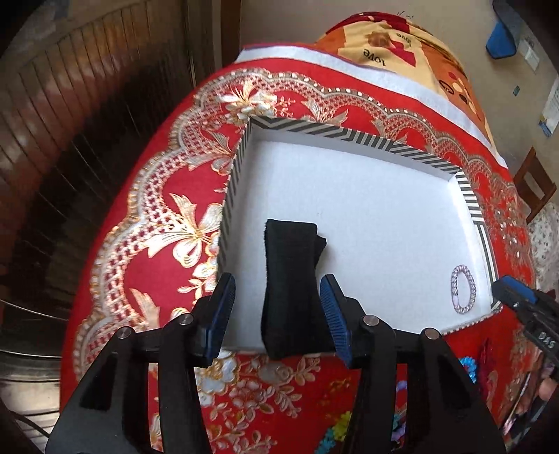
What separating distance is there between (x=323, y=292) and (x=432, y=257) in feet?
0.572

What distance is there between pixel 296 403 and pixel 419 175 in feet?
1.036

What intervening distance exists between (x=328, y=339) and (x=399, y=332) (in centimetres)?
5.9

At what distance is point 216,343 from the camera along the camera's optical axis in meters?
0.075

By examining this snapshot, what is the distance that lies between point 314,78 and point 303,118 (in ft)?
0.293

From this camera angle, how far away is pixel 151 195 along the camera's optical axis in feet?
0.655

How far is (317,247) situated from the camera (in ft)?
0.573

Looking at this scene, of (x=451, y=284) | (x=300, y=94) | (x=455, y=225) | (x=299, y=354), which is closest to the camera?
(x=299, y=354)

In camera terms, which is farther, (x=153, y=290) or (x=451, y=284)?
(x=451, y=284)

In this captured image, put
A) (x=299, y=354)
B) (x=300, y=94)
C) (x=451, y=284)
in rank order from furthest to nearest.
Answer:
1. (x=300, y=94)
2. (x=451, y=284)
3. (x=299, y=354)

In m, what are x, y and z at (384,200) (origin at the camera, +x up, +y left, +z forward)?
(0.033, -0.124, 0.225)

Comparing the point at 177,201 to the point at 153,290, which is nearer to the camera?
the point at 153,290

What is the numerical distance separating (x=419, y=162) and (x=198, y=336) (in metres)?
0.322

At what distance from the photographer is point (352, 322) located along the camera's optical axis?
77 mm

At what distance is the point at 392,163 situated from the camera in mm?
255

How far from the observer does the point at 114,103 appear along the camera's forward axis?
23.9 cm

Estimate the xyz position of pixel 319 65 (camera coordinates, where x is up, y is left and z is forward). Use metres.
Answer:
(0.279, -0.074, 0.285)

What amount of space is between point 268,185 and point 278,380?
17.9cm

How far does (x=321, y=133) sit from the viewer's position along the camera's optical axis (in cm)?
23.0

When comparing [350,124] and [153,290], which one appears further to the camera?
[350,124]

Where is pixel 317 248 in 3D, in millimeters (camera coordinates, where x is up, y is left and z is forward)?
(-16, -34, 174)

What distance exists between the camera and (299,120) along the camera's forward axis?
21.7 centimetres

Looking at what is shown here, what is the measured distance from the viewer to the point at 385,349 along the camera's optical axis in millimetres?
60
